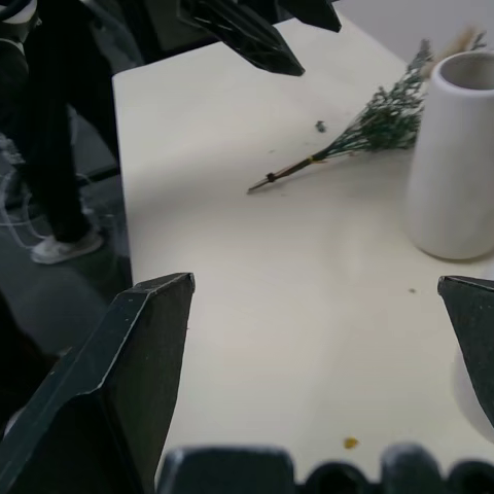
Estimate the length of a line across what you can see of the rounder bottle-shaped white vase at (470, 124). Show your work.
Actual size ~ 15.0 cm
Opposite edges: (447, 257), (483, 51)
Size in the image = sqrt((483 - 447)**2 + (257 - 51)**2) = 209 px
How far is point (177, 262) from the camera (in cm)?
37.3
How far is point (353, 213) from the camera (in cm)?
38.4
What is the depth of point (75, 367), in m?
0.059
